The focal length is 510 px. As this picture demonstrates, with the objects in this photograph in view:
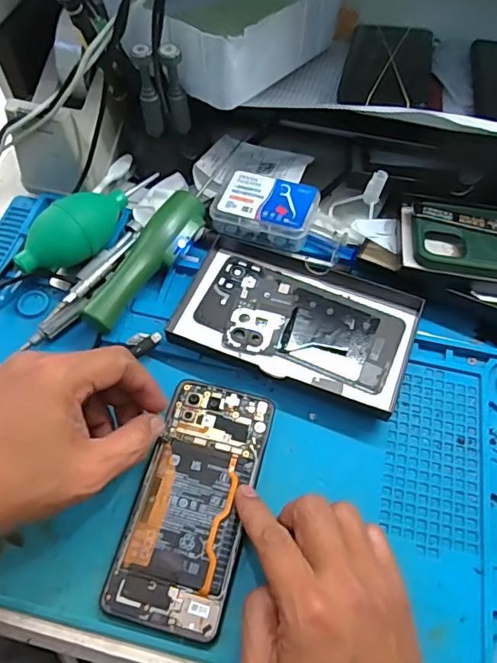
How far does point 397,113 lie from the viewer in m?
0.420

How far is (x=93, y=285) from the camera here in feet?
1.330

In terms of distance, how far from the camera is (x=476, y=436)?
371mm

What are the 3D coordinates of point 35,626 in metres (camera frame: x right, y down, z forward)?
(-0.130, 0.179, 0.310)

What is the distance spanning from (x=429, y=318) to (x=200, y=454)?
0.227 m

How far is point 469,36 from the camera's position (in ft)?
1.717

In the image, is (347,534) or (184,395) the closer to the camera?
(347,534)

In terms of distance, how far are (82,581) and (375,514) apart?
19.4 centimetres

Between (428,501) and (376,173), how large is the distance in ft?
0.871

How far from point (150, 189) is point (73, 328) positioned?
15.2 centimetres

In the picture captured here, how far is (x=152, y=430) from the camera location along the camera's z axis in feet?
1.075

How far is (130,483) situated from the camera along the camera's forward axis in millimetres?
347

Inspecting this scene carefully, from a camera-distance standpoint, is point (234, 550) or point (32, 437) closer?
point (32, 437)

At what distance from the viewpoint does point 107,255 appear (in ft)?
1.391

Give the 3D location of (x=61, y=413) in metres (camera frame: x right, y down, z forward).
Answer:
(-0.101, 0.044, 0.274)

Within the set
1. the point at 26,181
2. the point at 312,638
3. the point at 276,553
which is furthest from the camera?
the point at 26,181

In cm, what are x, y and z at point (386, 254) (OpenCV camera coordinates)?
(11.7, -6.5, 43.2)

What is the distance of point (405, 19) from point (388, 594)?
541 millimetres

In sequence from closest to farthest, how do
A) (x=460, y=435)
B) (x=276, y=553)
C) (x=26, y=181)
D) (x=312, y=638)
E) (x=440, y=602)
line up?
(x=312, y=638) < (x=276, y=553) < (x=440, y=602) < (x=460, y=435) < (x=26, y=181)

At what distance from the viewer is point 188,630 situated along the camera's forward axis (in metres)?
0.302

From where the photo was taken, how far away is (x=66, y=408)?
27.6cm

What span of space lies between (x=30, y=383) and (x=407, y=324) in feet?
0.906

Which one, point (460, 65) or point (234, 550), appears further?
point (460, 65)
